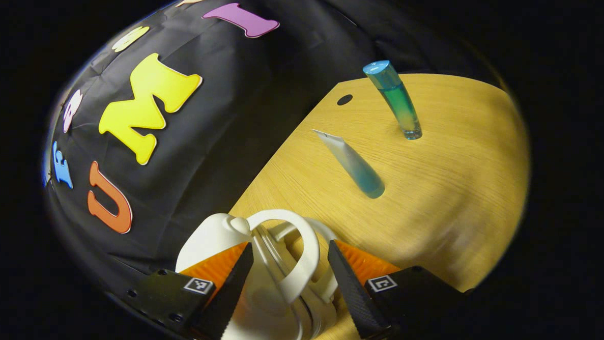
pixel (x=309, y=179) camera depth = 341 millimetres
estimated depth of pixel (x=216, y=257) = 96 millimetres
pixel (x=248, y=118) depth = 445 millimetres
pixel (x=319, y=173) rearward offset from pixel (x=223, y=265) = 247 millimetres
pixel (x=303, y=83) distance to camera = 475 millimetres
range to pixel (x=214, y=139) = 422 millimetres
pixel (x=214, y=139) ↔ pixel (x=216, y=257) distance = 421 millimetres
